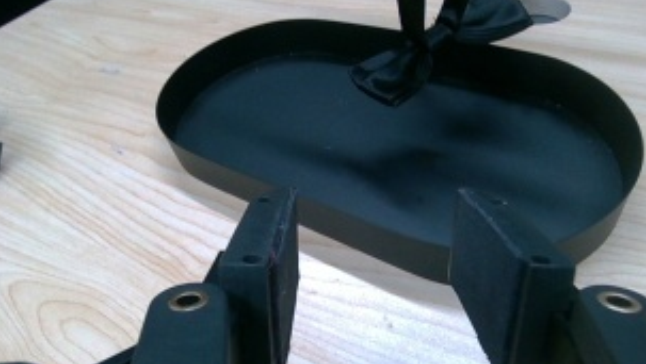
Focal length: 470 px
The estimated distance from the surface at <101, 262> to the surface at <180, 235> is 47 mm.
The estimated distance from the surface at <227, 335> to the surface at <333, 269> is 173 mm.
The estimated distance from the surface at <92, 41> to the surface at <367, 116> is 328 mm.
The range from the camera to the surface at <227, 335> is 63 mm.
